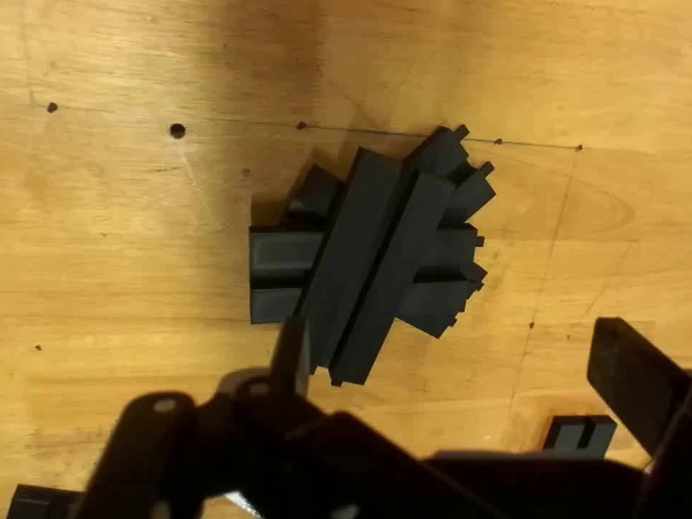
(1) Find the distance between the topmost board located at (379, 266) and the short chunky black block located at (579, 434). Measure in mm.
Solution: 305 millimetres
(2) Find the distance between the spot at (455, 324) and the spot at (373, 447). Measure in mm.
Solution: 357 millimetres
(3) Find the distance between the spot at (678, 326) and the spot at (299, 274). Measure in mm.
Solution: 375 millimetres
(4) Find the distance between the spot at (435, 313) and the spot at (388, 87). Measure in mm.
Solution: 162 millimetres
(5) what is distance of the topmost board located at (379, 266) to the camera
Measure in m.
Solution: 0.345 metres
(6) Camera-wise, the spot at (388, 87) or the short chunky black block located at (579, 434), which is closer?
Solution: The spot at (388, 87)
